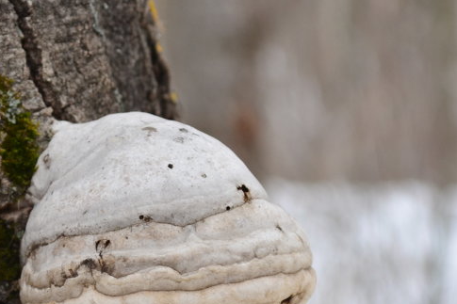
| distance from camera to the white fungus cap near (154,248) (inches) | 21.6 |
